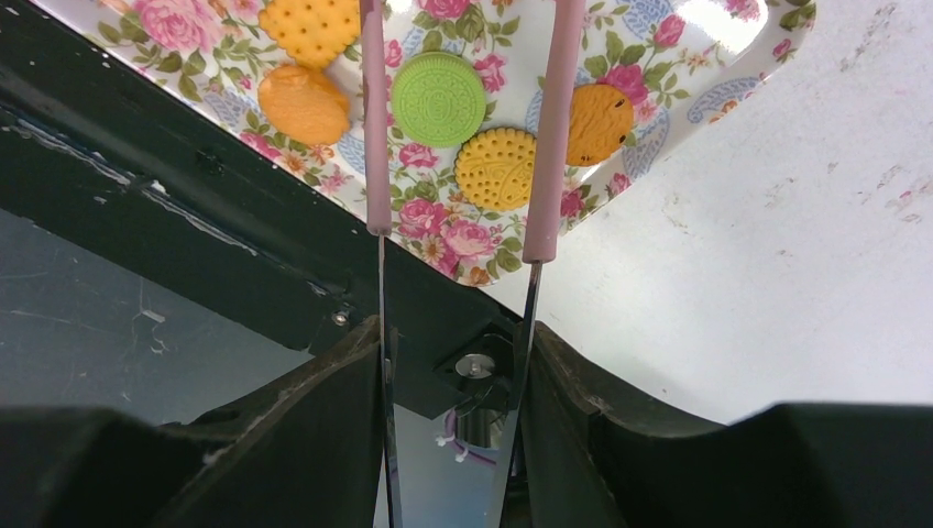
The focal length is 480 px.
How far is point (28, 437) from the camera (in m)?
0.032
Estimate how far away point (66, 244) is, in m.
0.293
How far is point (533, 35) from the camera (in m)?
0.210
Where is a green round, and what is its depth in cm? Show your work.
Position in the image: (438, 94)
Opposite edges: (438, 52), (438, 146)
Size in the image = 146 - 52 = 94 px
Actual size: about 4.3 cm
Distance = focal length * actual size / size in the image = 480 * 4.3 / 94 = 22.0 cm
